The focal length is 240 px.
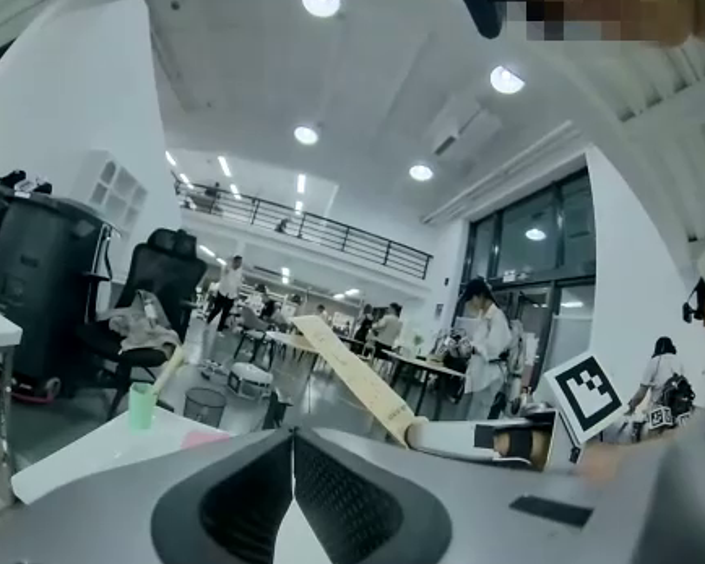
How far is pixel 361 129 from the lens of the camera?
18.094ft

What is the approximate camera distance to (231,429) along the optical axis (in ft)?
4.148

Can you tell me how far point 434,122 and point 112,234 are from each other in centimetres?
553.7

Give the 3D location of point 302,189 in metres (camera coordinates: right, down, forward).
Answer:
(-1.328, -2.656, 6.685)

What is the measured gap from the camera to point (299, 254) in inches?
233.41

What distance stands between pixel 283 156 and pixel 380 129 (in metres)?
2.616

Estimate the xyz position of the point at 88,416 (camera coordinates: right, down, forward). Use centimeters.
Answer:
(-128.3, 67.2, 66.3)

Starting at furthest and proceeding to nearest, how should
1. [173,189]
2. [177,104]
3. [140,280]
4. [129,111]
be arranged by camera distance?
[177,104], [173,189], [129,111], [140,280]

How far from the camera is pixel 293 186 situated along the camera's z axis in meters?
6.580

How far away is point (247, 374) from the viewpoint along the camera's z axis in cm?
188.5

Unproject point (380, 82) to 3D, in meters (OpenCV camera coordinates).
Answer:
(0.741, -3.985, 4.320)

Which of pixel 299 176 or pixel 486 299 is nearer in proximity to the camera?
pixel 486 299

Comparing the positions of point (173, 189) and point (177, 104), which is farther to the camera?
point (177, 104)

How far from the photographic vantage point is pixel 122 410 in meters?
0.863

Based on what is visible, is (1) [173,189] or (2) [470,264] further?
(2) [470,264]

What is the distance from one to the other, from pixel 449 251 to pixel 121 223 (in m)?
6.820

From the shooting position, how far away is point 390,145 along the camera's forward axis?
5.784 meters

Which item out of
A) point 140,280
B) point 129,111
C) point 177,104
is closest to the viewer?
point 140,280

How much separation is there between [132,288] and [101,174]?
171.4 cm

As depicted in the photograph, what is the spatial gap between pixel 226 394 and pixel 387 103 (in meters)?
5.940

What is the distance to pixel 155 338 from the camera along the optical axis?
93.4 cm

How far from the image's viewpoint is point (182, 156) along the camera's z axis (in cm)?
568.8

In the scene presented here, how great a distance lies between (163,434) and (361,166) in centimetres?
697.1
